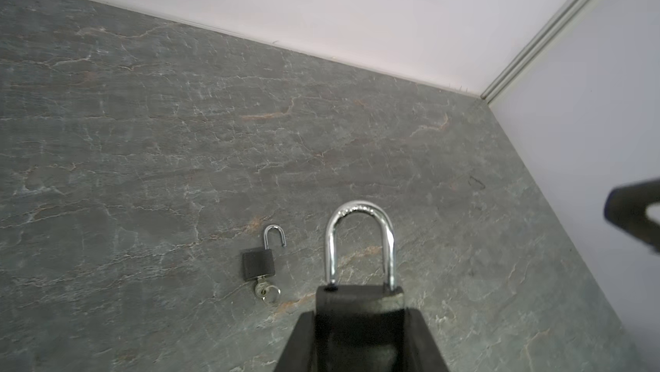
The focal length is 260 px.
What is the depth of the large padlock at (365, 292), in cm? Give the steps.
True size ~ 3.1 cm
Edge pixels: (317, 292), (403, 293)
Apparent size = sqrt((403 - 317)**2 + (293 - 292)**2) = 86 px
Depth = focal length * true size / apparent size = 260 * 3.1 / 86 = 9.4 cm
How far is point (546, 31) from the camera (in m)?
0.695
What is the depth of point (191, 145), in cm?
34.8
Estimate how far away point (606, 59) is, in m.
0.596
